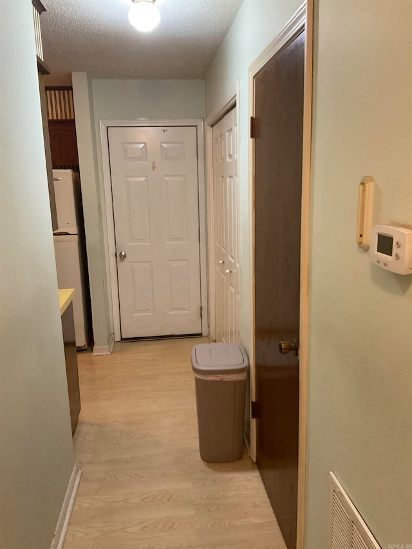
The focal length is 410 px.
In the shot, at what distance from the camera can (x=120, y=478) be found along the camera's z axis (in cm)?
218

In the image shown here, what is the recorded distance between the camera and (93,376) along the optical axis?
132 inches

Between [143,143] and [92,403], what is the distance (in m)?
2.25

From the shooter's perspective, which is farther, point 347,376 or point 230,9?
point 230,9

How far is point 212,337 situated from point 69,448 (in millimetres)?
2038

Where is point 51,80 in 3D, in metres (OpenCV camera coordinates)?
(-1.34, -1.69, 3.53)

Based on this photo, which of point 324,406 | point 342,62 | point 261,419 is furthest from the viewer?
point 261,419

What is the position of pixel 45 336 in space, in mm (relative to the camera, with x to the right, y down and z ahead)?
(-667, 257, 1687)

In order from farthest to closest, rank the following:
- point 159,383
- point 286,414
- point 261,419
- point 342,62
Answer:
point 159,383, point 261,419, point 286,414, point 342,62

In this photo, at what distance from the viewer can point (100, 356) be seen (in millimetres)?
3697

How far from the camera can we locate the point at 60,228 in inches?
142

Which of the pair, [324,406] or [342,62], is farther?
[324,406]

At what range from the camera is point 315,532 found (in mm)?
1377

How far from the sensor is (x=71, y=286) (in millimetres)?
3676

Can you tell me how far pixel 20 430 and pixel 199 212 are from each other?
280 centimetres

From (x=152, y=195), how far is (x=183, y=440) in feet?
7.18

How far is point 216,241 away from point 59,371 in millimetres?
1913

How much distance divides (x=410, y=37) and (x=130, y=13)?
1.69 meters

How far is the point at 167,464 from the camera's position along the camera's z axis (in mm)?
2277

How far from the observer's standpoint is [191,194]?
12.5ft

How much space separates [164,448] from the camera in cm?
241

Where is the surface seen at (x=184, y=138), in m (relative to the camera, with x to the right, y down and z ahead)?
(-0.20, -1.25, 3.71)
